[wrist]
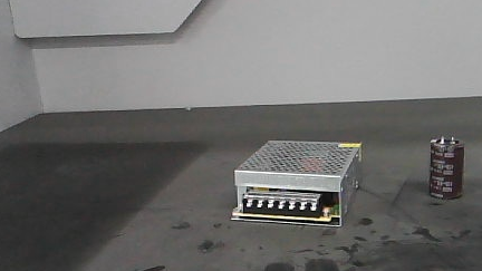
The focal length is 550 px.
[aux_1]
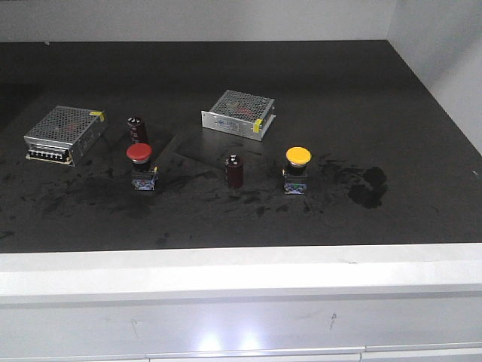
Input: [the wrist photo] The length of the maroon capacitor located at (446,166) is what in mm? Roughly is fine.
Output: About 56 millimetres
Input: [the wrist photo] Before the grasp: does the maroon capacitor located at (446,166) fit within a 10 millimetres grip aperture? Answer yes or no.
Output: No
